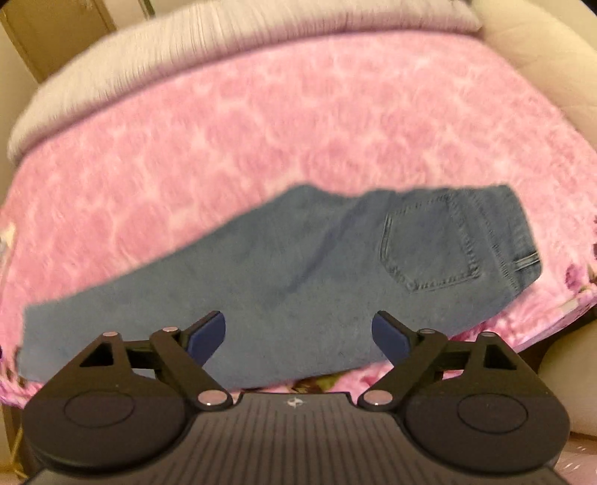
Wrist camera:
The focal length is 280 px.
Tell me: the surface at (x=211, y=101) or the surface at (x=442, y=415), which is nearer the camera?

the surface at (x=442, y=415)

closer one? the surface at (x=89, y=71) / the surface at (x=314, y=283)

the surface at (x=314, y=283)

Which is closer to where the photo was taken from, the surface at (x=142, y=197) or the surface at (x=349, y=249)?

the surface at (x=349, y=249)

